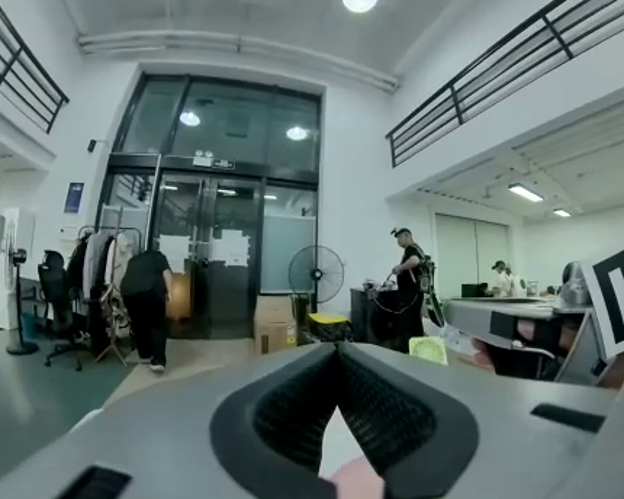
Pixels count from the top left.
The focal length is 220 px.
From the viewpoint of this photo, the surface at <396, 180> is 3.7 metres away.
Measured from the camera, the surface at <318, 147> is 4.0 metres away.
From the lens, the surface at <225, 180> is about 3.5 metres away.
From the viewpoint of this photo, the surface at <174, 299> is 3.2 metres away.
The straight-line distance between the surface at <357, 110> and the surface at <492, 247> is 5.1 metres.
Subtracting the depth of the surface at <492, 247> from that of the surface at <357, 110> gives -1.0 metres.
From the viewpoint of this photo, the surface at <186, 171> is 3.3 metres away.
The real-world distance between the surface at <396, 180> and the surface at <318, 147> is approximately 1.6 metres.
